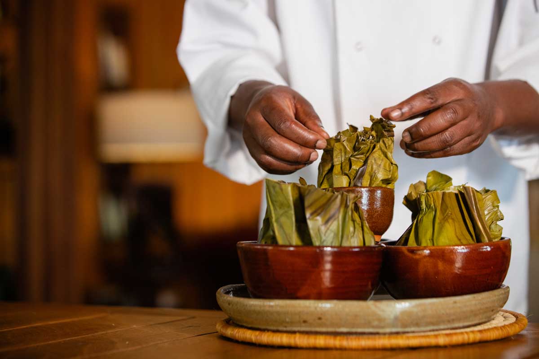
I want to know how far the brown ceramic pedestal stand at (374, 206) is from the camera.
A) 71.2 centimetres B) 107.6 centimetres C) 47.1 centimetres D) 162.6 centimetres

B

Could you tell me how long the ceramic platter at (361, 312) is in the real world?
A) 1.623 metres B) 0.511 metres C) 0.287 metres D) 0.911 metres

C

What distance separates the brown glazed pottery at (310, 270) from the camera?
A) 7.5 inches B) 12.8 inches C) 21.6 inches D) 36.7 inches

D

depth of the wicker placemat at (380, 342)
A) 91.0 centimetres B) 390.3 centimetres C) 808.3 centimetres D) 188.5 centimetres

A

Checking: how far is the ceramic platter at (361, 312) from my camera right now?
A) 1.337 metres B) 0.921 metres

B

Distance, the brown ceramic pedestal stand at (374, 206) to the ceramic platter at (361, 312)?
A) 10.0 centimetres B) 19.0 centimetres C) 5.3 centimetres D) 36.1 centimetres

B

